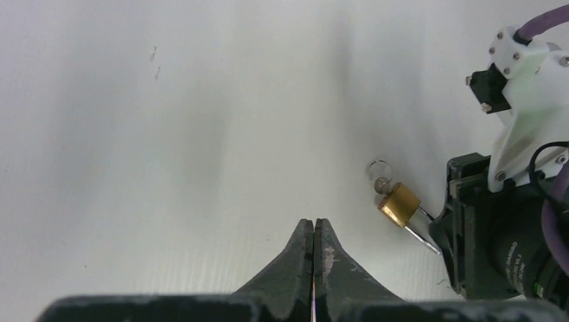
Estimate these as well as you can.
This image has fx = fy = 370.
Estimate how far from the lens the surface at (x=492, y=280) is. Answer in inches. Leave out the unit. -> 8.5
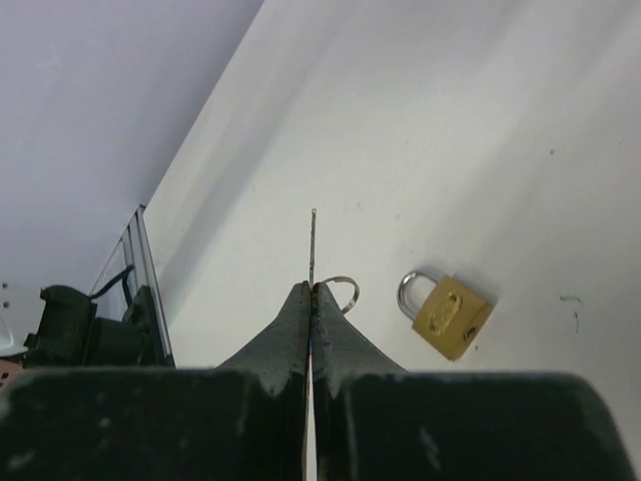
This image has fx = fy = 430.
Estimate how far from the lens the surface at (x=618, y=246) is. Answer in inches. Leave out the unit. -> 7.7
